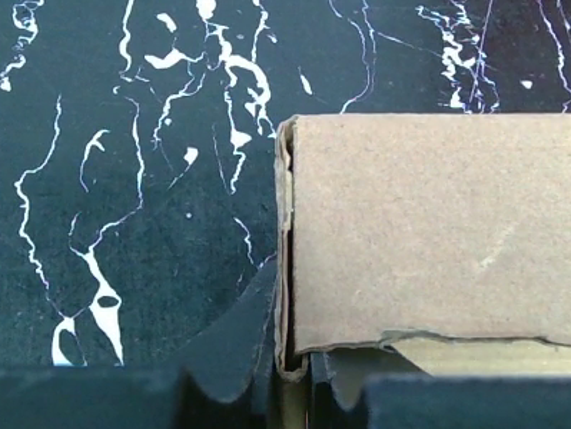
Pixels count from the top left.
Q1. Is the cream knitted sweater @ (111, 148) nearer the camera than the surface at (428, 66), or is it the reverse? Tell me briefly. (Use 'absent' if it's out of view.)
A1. absent

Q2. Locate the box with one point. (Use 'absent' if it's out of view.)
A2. (514, 229)

